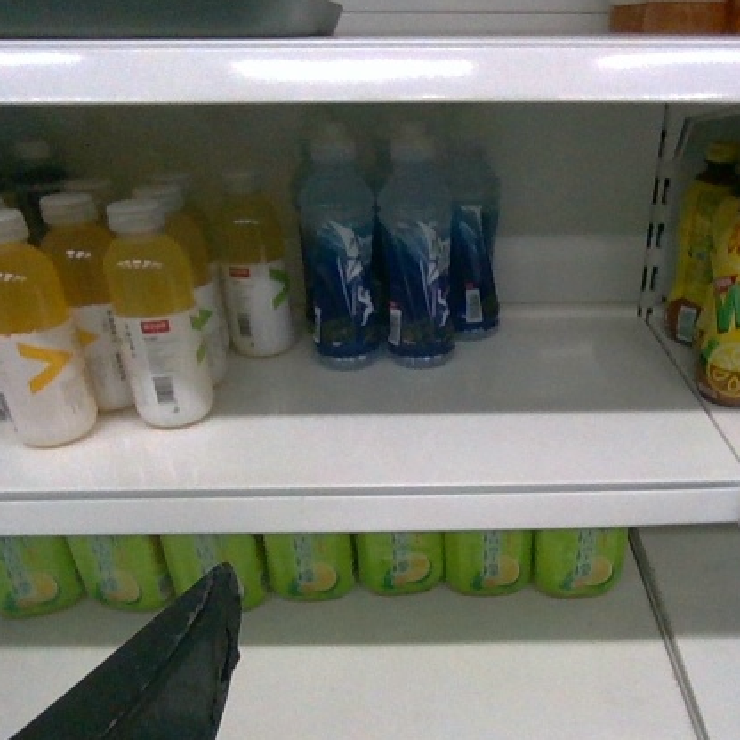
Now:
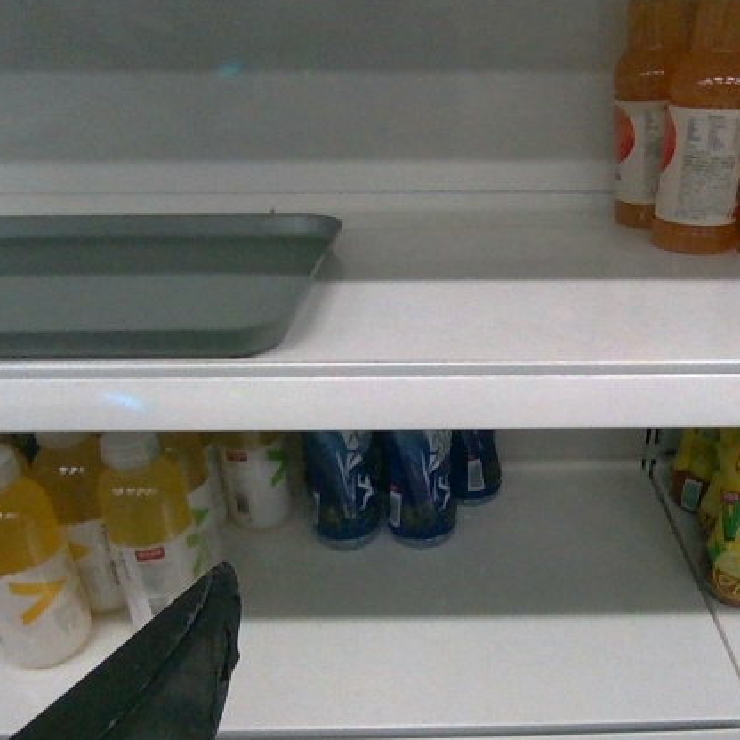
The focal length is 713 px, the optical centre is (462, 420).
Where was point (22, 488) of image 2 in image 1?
[30, 255]
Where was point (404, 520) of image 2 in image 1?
[403, 337]
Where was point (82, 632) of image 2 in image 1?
[88, 418]
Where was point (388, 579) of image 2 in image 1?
[388, 389]
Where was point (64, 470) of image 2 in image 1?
[71, 253]
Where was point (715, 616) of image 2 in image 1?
[710, 413]
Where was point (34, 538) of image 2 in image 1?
[42, 302]
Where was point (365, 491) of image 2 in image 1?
[365, 307]
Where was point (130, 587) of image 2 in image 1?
[136, 366]
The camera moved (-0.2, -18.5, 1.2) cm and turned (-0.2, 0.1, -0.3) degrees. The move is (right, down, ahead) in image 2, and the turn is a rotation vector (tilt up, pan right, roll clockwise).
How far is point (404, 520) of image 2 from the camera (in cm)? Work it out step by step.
Same point in image 1: (403, 337)
Lens distortion: small
With the camera's turn undone = (403, 337) rotated by (0.2, -0.1, 0.3) degrees = (402, 334)
Parallax in y = 334 − 520 = -186 px
Pixels from centre = 334 − 420 = -86 px
Depth = (focal length × move down − pixels from centre × move ahead) / parallax = (713 × (-18.5) − (-86) × 1.2) / (-186) = (-13190.5 − (-103.2)) / (-186) = -13087.3 / (-186) = 70.4 cm
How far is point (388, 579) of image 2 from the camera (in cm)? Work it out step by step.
Same point in image 1: (388, 389)
Lens distortion: small
With the camera's turn undone = (388, 389) rotated by (0.2, -0.1, 0.3) degrees = (387, 386)
Parallax in y = 386 − 579 = -193 px
Pixels from centre = 386 − 420 = -34 px
Depth = (focal length × move down − pixels from centre × move ahead) / parallax = (713 × (-18.5) − (-34) × 1.2) / (-193) = (-13190.5 − (-40.8)) / (-193) = -13149.7 / (-193) = 68.1 cm
